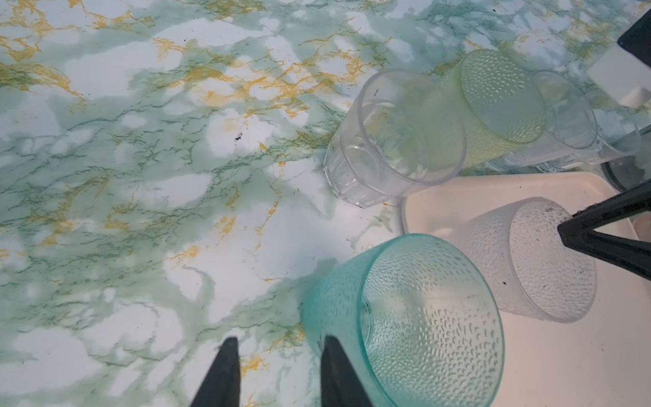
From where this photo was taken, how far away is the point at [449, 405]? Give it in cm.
19.3 cm
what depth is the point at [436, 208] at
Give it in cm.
34.6 cm
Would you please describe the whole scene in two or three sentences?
Several see-through cups, including a teal one, a yellow-green one and some clear ones, are gathered on the right side of a surface with a white, green and gold marbled pattern. A pale pink tray lies on the right, with a pale, textured cup on it. Dark gripper fingers reach in from the bottom edge, and another black gripper-like device comes in from the right, by the pale cup.
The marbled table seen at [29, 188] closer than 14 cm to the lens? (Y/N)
N
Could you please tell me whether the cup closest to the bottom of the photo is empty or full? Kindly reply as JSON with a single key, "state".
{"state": "empty"}
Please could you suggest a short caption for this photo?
Colourful see-through cups on a marbled surface
